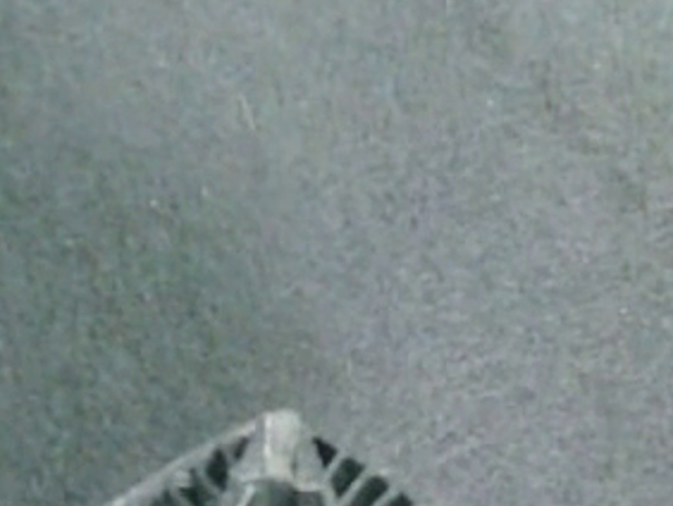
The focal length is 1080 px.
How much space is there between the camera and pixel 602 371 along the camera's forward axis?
151 mm

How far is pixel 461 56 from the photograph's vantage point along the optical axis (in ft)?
0.53

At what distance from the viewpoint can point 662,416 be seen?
0.492 ft

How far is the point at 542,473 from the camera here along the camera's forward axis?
14.8 centimetres

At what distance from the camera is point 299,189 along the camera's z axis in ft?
0.51

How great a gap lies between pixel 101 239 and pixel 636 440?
3.15 inches

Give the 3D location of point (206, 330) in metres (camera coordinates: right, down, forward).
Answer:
(-0.018, 0.011, 0.152)

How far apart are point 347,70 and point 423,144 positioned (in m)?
0.02

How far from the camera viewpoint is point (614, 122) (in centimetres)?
15.9

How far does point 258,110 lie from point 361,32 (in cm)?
2.0

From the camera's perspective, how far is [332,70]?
0.16 metres

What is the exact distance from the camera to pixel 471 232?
0.508ft

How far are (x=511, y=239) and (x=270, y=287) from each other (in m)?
0.04

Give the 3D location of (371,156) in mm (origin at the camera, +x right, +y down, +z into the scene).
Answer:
(5, -14, 157)

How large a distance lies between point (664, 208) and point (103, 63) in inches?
3.31

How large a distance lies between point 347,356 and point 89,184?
4.4cm

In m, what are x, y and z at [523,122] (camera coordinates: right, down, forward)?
(0.028, -0.019, 0.159)

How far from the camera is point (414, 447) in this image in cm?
14.8
